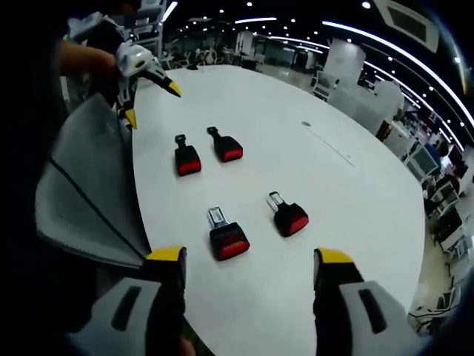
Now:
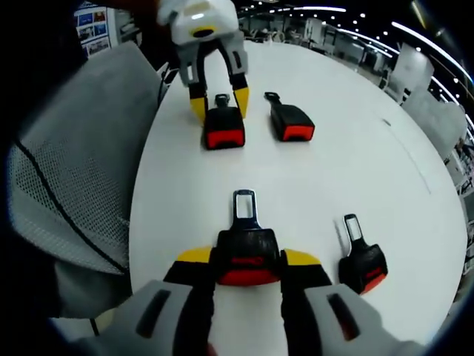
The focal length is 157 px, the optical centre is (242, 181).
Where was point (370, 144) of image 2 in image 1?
[288, 146]
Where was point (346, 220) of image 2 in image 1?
[271, 196]
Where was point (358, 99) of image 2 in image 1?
[281, 110]
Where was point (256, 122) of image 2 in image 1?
[205, 151]
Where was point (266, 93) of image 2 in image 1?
[208, 129]
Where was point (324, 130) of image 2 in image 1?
[250, 146]
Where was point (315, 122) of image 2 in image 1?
[244, 142]
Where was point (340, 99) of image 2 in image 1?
[264, 117]
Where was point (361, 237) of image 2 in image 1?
[283, 202]
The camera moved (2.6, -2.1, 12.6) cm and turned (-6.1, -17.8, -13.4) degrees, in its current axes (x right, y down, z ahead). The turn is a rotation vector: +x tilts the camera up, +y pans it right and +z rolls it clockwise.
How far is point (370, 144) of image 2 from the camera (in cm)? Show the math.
Match in image 1: (288, 146)
Lens distortion: too large to triangulate
Depth by eye ≈ 22.6 cm
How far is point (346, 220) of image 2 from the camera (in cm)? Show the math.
Match in image 1: (271, 196)
Lens distortion: too large to triangulate
Depth by eye ≈ 13.8 cm
